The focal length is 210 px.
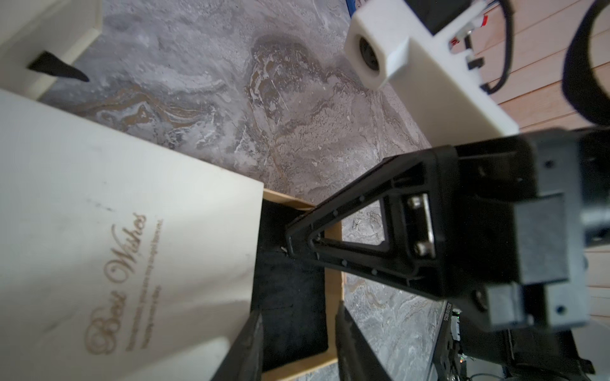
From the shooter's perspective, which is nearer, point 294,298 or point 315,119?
point 294,298

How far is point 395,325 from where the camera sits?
9.65 inches

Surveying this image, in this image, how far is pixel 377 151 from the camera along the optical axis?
11.47 inches

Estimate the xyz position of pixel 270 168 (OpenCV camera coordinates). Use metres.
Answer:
(-0.021, -0.018, 0.161)

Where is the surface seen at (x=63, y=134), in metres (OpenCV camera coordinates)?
(-0.073, -0.018, 0.066)

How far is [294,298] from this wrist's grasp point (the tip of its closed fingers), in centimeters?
3.8

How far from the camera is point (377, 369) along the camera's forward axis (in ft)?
0.20

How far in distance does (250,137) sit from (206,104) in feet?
0.11

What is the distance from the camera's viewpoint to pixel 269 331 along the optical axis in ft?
0.38

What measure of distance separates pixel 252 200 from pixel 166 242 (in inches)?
1.54

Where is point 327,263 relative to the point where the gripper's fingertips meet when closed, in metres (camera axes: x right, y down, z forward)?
(0.015, -0.015, 0.020)

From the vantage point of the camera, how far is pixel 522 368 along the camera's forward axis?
29.1 centimetres

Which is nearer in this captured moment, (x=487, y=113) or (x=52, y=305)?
(x=52, y=305)

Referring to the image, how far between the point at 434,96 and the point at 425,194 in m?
0.04

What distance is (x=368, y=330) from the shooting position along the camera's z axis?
0.687 ft

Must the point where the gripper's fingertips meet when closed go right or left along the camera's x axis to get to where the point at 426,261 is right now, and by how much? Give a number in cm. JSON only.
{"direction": "right", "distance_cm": 5.4}

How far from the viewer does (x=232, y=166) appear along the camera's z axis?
0.458 ft

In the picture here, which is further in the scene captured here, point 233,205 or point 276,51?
point 276,51

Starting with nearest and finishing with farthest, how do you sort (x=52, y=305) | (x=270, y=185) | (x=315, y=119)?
(x=52, y=305)
(x=270, y=185)
(x=315, y=119)

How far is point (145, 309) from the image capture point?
70 millimetres

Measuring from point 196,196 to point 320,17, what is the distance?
0.26 metres

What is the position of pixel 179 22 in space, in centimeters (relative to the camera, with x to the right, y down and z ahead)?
(-7.4, -10.0, 13.2)

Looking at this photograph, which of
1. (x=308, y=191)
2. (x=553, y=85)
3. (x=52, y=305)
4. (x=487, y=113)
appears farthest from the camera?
(x=553, y=85)

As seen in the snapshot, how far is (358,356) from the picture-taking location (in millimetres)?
66

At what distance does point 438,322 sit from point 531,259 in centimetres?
35.2

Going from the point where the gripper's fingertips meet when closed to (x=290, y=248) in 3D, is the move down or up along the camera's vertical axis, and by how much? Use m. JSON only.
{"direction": "up", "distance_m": 0.021}

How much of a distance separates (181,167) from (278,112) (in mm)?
108
